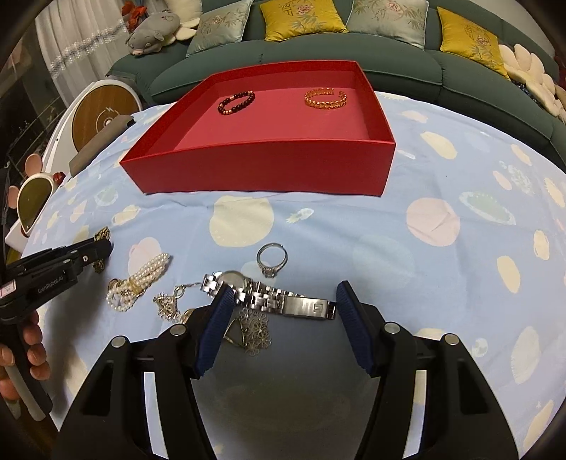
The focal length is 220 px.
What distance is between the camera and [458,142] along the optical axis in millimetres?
180

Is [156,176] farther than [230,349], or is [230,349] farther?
[156,176]

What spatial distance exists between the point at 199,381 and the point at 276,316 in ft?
0.211

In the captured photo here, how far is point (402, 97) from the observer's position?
0.245 metres

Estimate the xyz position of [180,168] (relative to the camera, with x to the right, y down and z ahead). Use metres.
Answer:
(-0.084, -0.050, 0.160)

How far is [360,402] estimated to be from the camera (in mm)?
83

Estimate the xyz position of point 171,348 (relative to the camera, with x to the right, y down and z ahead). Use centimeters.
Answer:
(-4.1, 4.3, 6.3)

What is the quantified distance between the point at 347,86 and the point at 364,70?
0.483m

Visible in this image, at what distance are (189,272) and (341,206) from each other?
0.390ft

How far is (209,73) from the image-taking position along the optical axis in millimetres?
741

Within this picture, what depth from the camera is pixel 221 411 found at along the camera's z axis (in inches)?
3.48

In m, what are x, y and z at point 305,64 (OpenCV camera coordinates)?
(0.034, -0.246, 0.255)

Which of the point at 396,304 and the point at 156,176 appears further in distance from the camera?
the point at 156,176

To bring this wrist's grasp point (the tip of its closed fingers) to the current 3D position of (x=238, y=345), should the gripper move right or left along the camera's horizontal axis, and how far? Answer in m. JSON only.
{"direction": "left", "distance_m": 0.027}

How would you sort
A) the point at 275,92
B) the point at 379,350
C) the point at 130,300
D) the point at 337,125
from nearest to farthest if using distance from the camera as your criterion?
1. the point at 379,350
2. the point at 130,300
3. the point at 337,125
4. the point at 275,92

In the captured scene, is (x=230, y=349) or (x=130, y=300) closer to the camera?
(x=230, y=349)

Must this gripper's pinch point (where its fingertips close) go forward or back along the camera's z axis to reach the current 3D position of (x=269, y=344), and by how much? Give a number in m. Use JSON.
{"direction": "back", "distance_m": 0.020}

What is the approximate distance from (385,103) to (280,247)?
25.0cm

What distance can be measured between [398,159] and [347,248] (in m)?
0.108

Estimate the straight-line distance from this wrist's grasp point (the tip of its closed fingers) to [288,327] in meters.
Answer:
0.024

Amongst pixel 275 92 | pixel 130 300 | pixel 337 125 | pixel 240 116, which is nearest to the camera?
pixel 130 300

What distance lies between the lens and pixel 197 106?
0.884ft

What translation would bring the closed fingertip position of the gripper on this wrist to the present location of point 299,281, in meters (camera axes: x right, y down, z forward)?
(0.009, -0.005, 0.000)

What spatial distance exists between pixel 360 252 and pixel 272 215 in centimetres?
6.7

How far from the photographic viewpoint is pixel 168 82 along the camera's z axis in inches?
32.06

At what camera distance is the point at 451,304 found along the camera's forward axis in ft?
0.329

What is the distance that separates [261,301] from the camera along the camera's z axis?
0.396 feet
